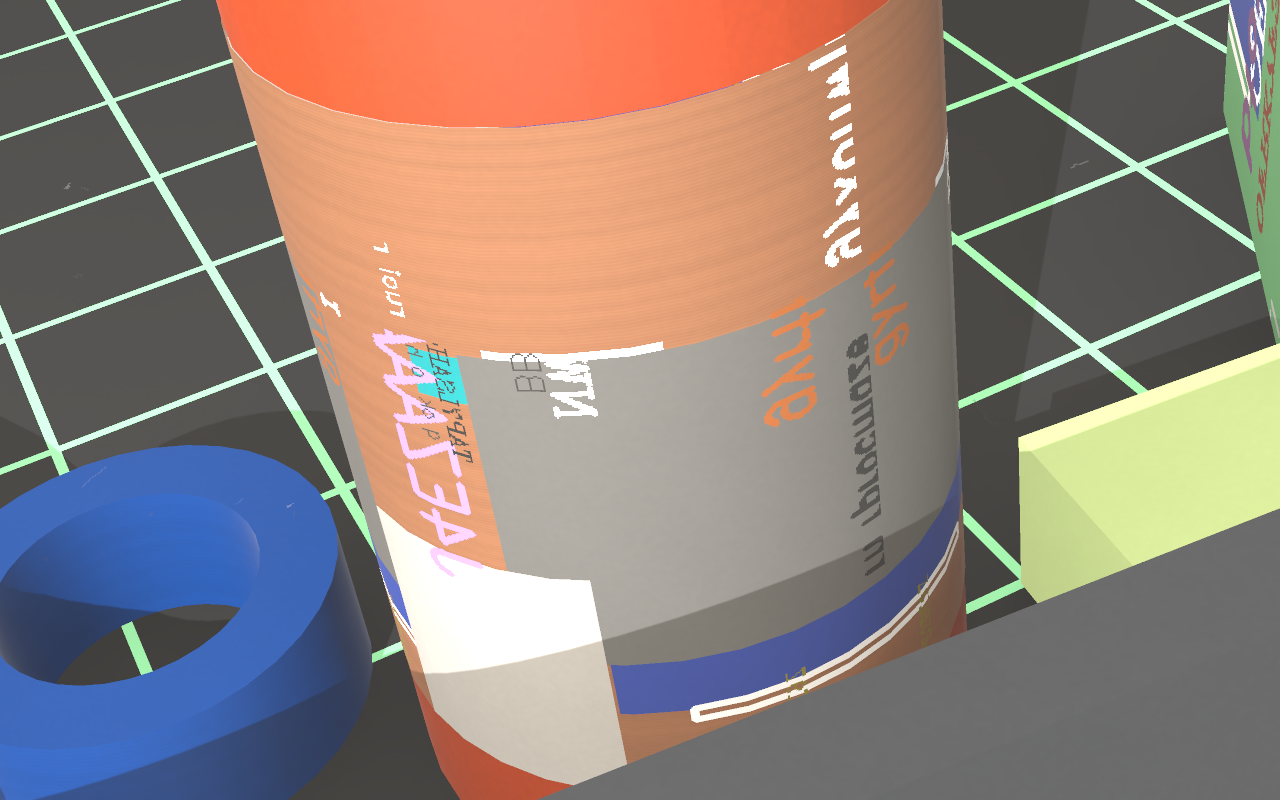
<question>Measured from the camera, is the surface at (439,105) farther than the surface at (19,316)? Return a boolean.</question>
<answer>false</answer>
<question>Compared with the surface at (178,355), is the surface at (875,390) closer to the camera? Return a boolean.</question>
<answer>true</answer>
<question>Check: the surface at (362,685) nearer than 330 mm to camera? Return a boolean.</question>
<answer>true</answer>
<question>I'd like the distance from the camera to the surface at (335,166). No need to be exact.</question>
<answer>Approximately 165 mm.</answer>
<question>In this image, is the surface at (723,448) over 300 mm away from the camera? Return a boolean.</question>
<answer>false</answer>
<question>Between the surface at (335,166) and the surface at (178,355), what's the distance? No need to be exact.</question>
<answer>It comes to 144 mm.</answer>
